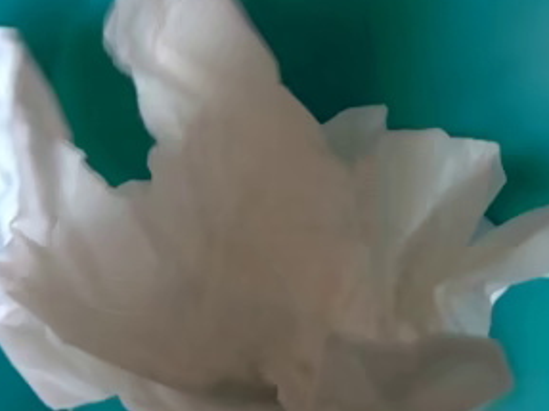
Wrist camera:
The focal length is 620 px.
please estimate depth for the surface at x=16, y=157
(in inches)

4.3 in

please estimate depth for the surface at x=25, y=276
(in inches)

4.2 in

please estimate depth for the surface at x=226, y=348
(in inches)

3.7 in

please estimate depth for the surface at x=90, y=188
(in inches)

4.3 in

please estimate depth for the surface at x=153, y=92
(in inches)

4.1 in

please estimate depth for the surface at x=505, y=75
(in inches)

4.5 in

